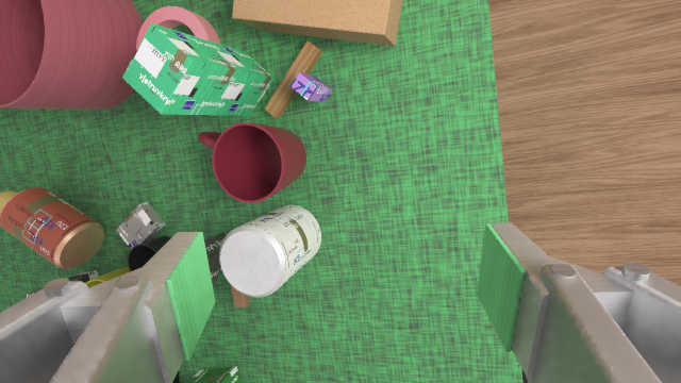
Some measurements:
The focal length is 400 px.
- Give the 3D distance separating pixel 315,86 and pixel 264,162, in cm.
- 12.5 cm
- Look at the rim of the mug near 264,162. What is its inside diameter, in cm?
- 7.7 cm
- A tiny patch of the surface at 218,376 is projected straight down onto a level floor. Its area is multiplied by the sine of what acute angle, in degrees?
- 0 degrees
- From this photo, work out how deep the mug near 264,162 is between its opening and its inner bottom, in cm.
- 7.1 cm
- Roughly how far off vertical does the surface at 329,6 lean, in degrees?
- 90 degrees
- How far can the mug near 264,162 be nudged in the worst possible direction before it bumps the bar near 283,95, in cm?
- 1.1 cm
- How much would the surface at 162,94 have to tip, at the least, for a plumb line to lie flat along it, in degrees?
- 90 degrees
